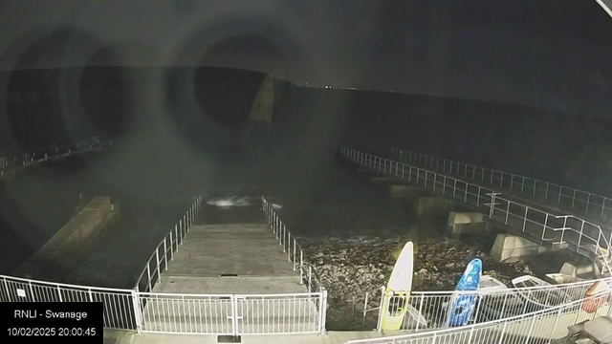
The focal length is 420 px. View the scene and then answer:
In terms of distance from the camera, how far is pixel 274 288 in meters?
8.73

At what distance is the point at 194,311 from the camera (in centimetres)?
708

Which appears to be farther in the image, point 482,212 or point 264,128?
point 264,128

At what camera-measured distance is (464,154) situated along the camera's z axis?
40094mm

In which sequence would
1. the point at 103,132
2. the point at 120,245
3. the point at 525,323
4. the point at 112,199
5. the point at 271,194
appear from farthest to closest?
the point at 103,132 > the point at 271,194 > the point at 112,199 > the point at 120,245 > the point at 525,323

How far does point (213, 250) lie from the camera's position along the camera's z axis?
11828mm

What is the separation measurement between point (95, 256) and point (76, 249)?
0.64m

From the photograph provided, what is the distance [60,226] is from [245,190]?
10721 mm

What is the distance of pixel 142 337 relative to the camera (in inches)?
250

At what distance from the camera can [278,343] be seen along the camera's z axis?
6285 millimetres

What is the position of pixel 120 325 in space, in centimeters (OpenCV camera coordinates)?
(-423, 351, 955)

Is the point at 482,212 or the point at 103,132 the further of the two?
the point at 103,132

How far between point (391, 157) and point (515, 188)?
57.3 ft

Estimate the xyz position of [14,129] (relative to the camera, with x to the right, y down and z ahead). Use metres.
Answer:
(-25.08, -3.67, 35.97)

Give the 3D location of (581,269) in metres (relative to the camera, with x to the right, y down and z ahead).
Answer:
(7.07, 2.51, 10.70)

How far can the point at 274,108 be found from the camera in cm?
7912

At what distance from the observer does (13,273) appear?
12.1 metres

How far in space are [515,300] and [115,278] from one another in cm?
1155

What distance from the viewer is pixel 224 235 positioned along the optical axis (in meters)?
13.5

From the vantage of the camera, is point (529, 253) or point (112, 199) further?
point (112, 199)

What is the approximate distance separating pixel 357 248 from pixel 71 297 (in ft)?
31.6

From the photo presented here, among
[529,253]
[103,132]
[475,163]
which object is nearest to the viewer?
[529,253]

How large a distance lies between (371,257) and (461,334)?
8.77 m
